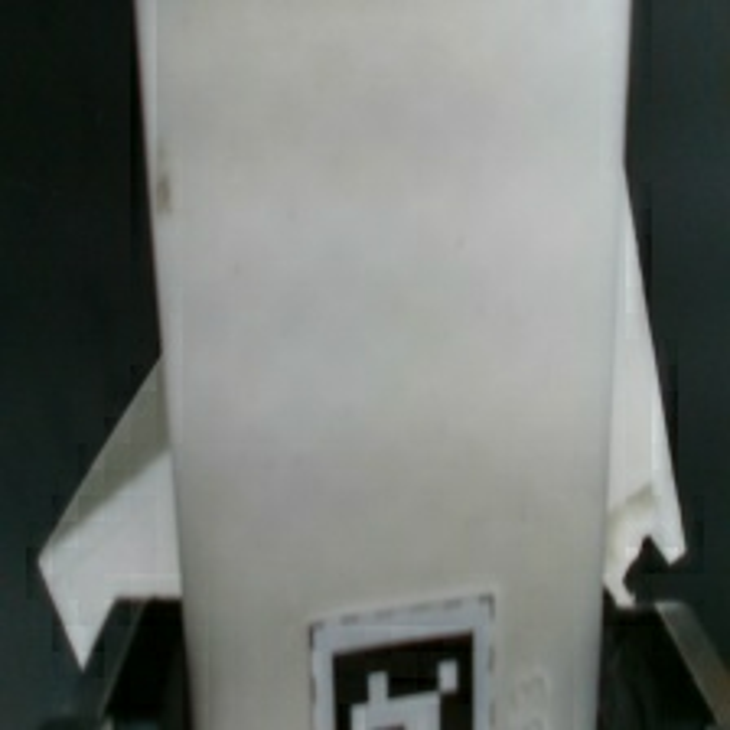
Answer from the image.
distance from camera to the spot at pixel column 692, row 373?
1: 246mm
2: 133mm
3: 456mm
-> 1
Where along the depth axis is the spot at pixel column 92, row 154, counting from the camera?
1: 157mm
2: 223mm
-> 2
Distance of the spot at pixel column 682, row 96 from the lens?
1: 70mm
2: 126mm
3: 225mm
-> 3
